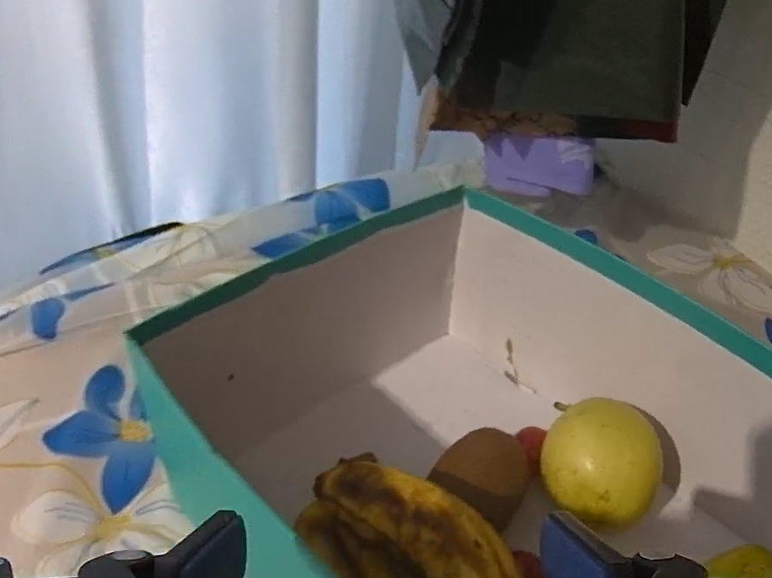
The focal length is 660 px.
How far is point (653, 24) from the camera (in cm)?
29.3
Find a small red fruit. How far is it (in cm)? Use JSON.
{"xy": [531, 440], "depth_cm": 32.8}
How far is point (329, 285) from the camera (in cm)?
32.7
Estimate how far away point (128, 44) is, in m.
0.43
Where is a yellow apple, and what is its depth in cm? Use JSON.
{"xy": [603, 457], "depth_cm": 28.5}
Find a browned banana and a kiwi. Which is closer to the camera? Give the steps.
Browned banana: pixel (433, 558), depth ≈ 23.6 cm
Kiwi: pixel (481, 475), depth ≈ 29.6 cm
Depths: 23.6 < 29.6
Closer to the camera: browned banana
